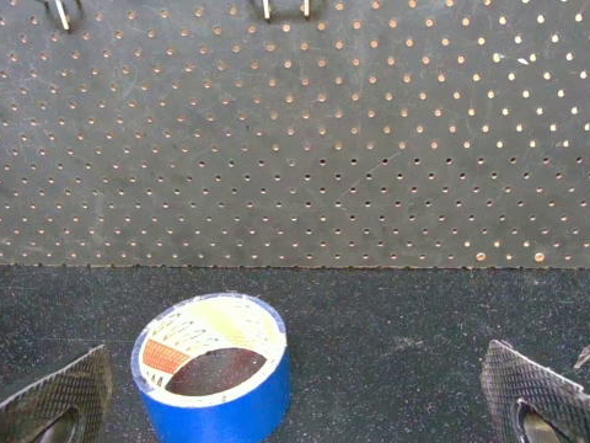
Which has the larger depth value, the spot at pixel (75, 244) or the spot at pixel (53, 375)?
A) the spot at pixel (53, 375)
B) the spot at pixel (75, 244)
B
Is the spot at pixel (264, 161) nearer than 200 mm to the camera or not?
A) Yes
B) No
B
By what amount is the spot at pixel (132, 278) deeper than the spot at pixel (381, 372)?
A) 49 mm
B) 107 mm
B
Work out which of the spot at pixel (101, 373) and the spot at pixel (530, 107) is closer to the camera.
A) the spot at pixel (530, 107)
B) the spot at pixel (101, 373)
B
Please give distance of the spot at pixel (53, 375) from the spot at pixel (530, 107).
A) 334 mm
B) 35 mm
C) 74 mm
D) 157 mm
A
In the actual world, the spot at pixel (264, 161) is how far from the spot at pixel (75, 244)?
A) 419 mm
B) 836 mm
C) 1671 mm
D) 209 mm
D
